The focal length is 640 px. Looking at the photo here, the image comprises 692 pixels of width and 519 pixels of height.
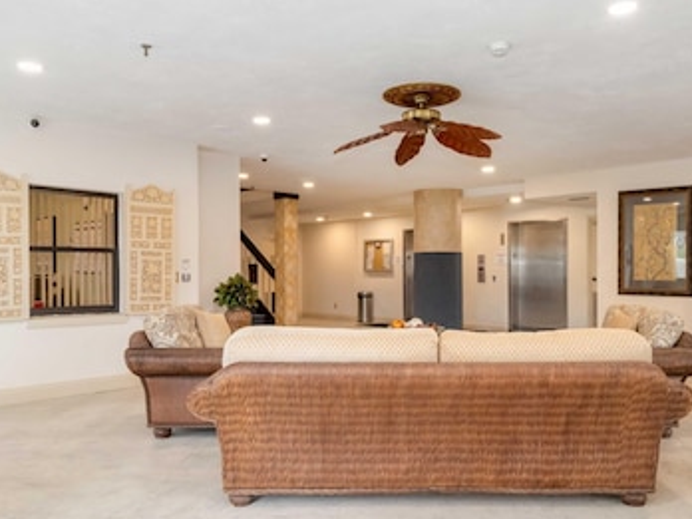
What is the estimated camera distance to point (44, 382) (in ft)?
19.0

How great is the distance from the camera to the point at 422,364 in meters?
2.87

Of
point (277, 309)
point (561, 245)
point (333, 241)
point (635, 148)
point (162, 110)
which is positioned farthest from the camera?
point (333, 241)

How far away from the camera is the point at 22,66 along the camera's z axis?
14.5 feet

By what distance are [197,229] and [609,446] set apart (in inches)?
197

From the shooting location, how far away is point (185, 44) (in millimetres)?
3975

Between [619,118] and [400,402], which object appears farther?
[619,118]

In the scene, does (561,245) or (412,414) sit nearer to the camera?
(412,414)

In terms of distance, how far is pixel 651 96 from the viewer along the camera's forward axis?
5.05 m

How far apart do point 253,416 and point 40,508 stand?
1.15 meters

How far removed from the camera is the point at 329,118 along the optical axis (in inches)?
227

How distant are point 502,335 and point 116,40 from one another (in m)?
2.81

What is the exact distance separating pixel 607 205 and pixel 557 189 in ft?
2.47

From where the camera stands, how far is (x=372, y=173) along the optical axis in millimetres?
8610

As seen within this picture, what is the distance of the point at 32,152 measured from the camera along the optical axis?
5.82 metres

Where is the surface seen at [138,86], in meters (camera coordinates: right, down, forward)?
(-1.52, -1.26, 4.85)

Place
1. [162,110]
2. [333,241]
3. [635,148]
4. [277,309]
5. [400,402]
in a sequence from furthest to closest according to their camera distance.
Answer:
[333,241]
[277,309]
[635,148]
[162,110]
[400,402]

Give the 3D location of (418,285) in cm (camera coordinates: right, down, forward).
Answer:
(117, 43, 1026)

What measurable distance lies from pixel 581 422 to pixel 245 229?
1249 centimetres

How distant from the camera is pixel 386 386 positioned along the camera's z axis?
2.84m

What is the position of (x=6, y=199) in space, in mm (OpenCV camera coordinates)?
(-2905, -501, 5656)

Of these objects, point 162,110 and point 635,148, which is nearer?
point 162,110

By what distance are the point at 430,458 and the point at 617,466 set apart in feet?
2.84
